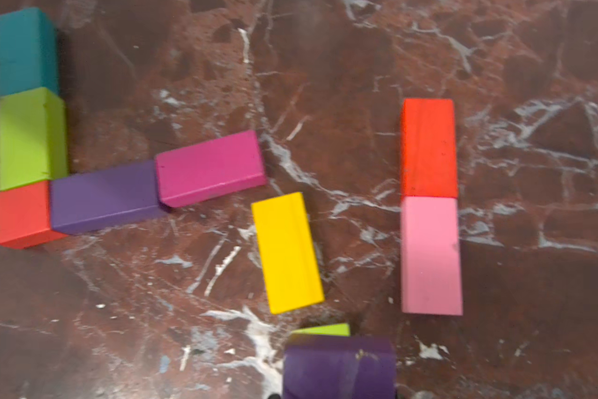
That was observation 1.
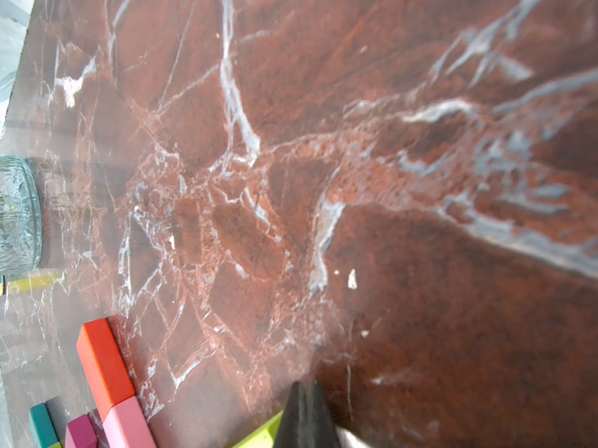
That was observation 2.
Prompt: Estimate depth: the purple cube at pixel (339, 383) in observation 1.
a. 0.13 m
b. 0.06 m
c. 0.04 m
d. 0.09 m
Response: d

